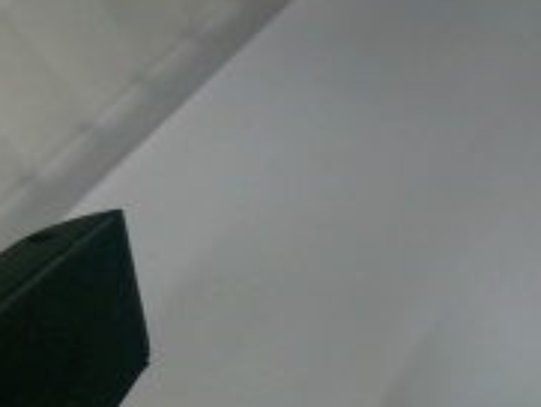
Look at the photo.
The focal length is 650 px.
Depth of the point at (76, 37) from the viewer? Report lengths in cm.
21.4
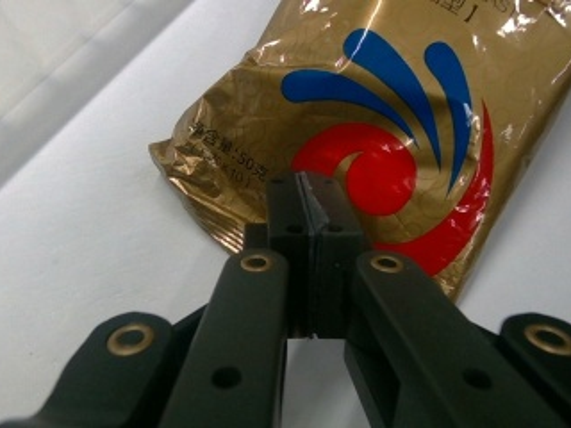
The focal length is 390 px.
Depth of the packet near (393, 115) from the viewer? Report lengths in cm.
9.0
